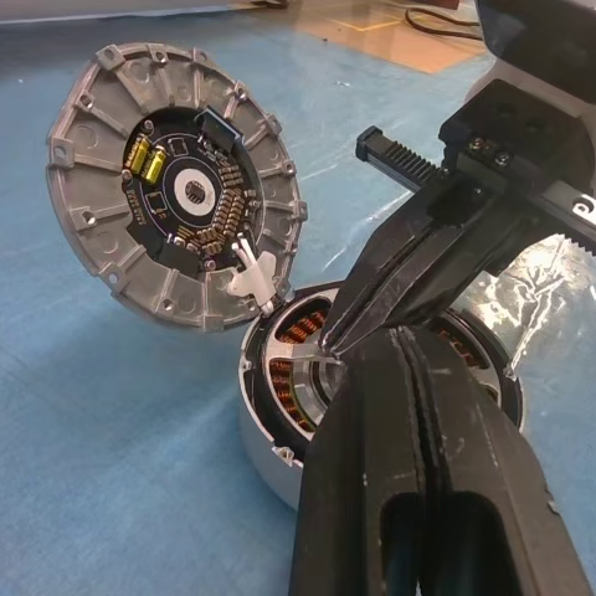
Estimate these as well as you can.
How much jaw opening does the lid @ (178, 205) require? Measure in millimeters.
86mm
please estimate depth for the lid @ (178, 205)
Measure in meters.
0.150m
